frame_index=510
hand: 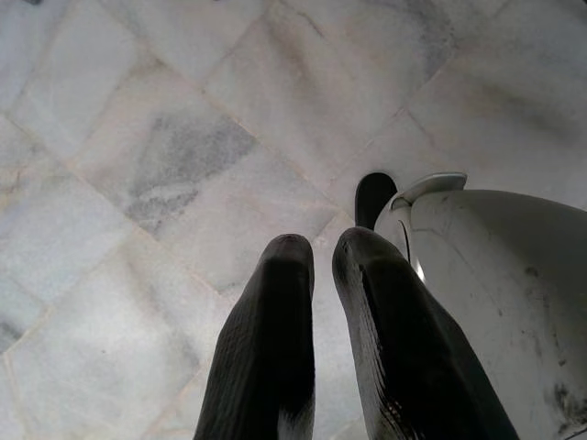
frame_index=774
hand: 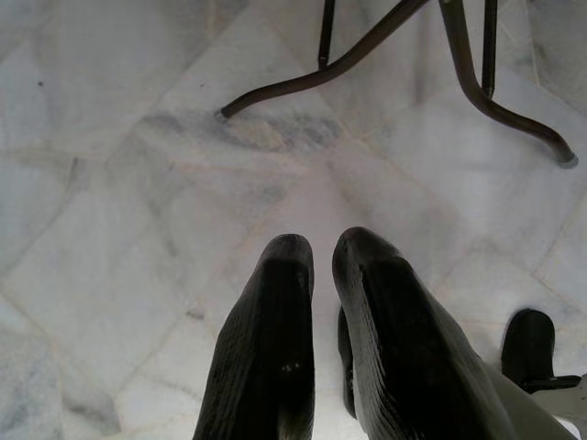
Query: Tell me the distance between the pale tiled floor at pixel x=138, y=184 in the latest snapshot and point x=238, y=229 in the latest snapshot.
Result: 21.9 cm
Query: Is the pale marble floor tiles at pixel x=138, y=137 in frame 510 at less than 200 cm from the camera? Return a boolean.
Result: True
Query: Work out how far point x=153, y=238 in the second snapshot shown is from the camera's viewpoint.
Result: 69.4 cm
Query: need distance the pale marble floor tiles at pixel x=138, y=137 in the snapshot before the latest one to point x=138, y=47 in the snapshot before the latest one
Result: 15.4 cm
